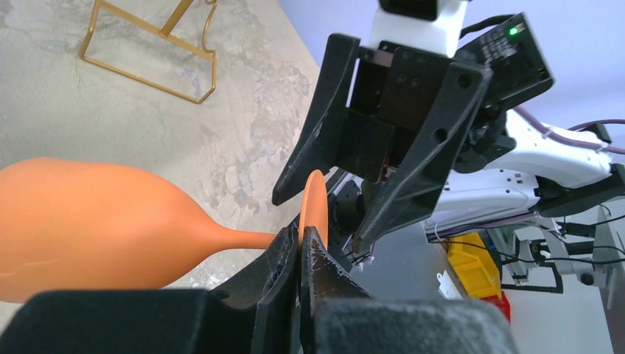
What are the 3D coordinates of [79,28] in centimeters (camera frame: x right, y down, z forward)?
(-29.3, -18.6, 38.5)

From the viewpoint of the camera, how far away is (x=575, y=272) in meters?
0.702

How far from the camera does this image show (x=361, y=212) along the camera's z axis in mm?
561

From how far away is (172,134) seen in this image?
16.87 inches

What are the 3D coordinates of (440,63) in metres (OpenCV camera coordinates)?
(0.074, -0.070, 0.189)

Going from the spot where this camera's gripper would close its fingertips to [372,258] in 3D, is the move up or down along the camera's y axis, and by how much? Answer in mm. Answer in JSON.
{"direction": "down", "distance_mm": 134}

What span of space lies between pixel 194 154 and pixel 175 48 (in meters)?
0.172

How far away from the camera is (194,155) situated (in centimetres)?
44.3

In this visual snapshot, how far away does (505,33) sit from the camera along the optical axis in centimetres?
23.2

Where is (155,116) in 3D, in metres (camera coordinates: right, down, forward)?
(-0.216, -0.085, 0.420)

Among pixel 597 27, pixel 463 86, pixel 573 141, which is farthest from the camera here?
pixel 597 27

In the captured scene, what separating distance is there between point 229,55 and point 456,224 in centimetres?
65.4

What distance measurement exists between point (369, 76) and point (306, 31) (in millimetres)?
592

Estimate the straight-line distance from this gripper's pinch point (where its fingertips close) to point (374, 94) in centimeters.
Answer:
12.5

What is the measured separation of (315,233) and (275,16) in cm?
68.6

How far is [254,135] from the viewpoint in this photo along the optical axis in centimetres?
53.6

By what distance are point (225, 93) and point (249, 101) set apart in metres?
0.046

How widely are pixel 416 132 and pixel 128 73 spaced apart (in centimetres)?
38.8

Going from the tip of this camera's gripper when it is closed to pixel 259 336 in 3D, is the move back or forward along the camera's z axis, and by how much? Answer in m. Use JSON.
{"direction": "back", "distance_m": 0.099}

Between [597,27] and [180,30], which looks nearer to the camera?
[180,30]

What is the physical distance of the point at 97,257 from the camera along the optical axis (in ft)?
0.419

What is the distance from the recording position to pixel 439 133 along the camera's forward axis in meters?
0.181

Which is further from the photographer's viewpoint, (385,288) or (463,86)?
(385,288)

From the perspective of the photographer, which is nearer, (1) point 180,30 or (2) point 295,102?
(1) point 180,30

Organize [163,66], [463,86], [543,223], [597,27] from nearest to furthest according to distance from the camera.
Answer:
[463,86] < [163,66] < [597,27] < [543,223]

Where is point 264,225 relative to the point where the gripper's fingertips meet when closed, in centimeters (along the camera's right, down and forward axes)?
(-7.3, 4.5, 34.4)

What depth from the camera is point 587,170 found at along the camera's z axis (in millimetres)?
379
